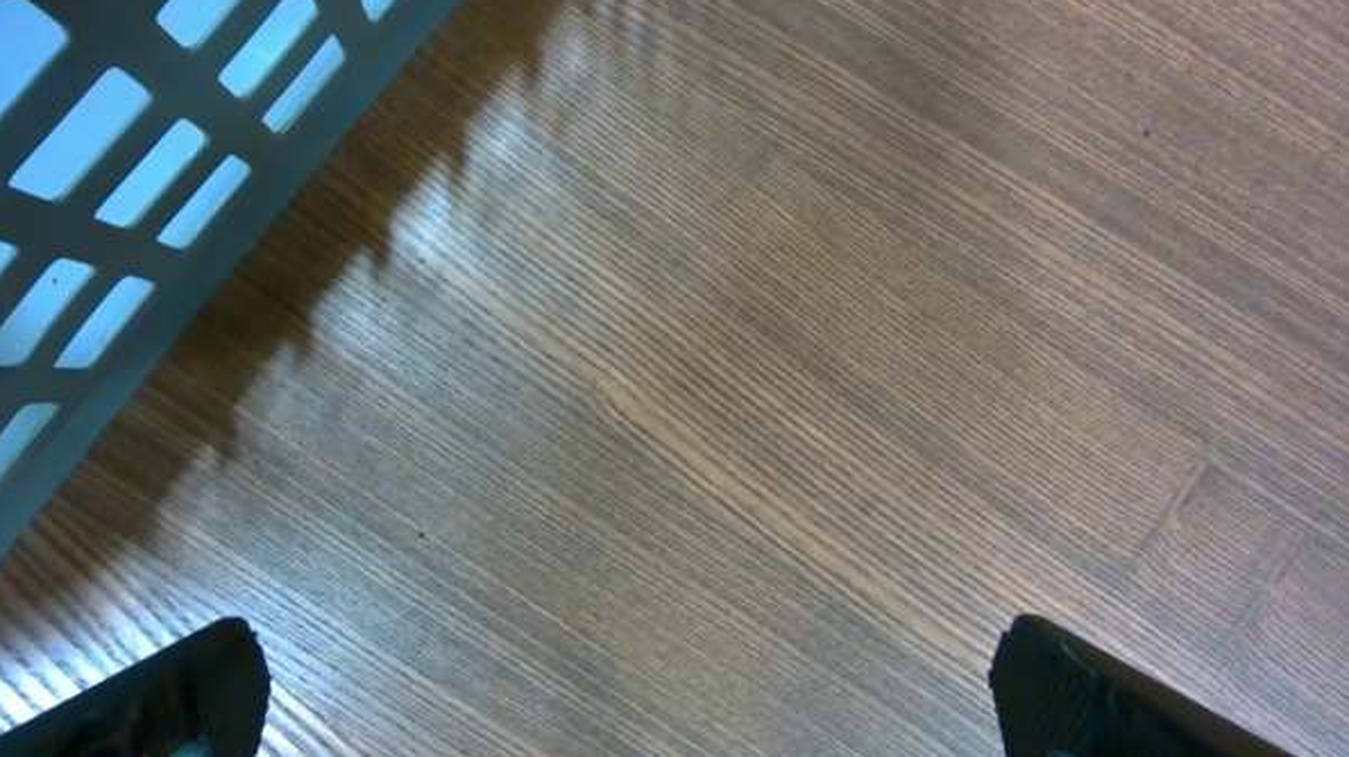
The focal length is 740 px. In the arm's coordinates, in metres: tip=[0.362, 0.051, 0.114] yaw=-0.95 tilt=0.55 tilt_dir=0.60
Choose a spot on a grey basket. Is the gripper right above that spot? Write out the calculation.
Grey basket: at (130, 114)
Going straight down, the gripper lands at: (627, 549)
Error right in the picture: about -0.095 m
Error up in the picture: about 0.090 m
Picture right, in the arm's axes = (cos(yaw), sin(yaw)) = (cos(-0.95), sin(-0.95)) = (0.582, -0.813)
Picture up, in the arm's axes = (-sin(yaw), cos(yaw)) = (0.813, 0.582)
Move = error right * picture right + error up * picture up = -0.095 * (0.582, -0.813) + 0.090 * (0.813, 0.582) = (0.018, 0.130) m
Goal = tip + move = (0.362, 0.051) + (0.018, 0.130) = (0.380, 0.181) m
Distance to move = sqrt(0.018^2 + 0.130^2) = 0.131 m
Lined up (within 0.02 m)? 0.131 >= 0.02, so no
